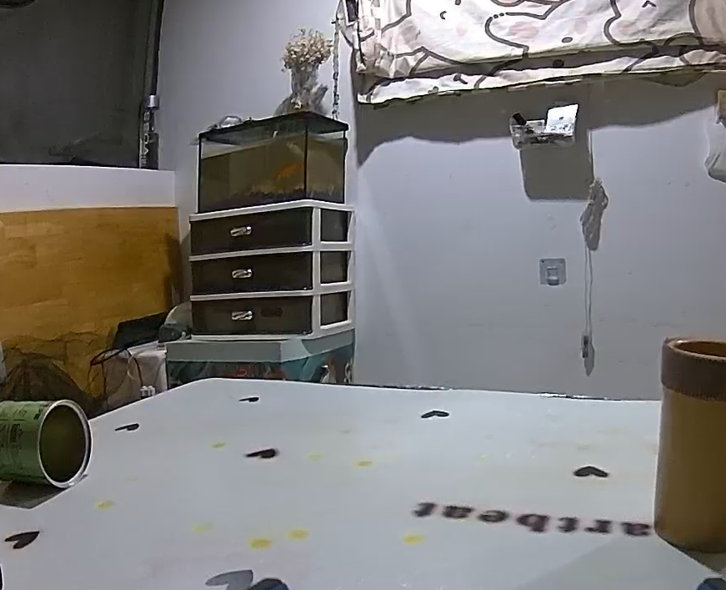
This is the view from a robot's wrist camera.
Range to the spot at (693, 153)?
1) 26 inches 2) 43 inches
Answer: 2)
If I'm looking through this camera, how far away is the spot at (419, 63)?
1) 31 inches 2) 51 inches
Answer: 2)
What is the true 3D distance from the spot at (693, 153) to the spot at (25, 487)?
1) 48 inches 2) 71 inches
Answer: 1)
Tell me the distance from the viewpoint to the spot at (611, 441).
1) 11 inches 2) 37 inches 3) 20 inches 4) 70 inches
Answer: 3)
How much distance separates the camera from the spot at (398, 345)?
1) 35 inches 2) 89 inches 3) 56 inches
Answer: 3)
